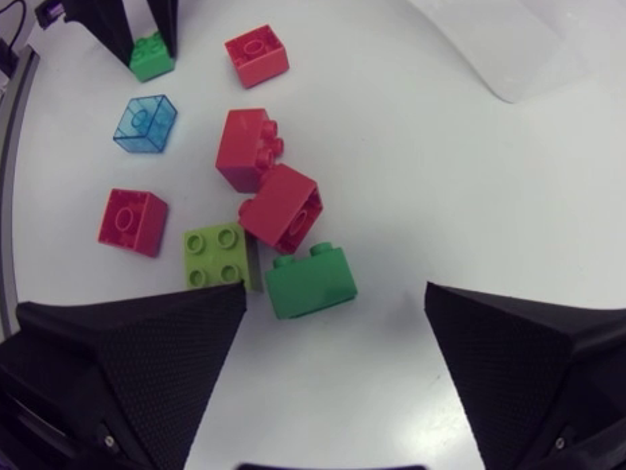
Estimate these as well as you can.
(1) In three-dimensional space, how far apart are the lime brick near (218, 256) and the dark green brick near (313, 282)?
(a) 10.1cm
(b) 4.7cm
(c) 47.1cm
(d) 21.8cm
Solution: b
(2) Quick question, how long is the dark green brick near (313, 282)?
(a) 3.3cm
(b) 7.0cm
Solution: a
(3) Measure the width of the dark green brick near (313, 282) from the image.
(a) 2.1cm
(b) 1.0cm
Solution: a
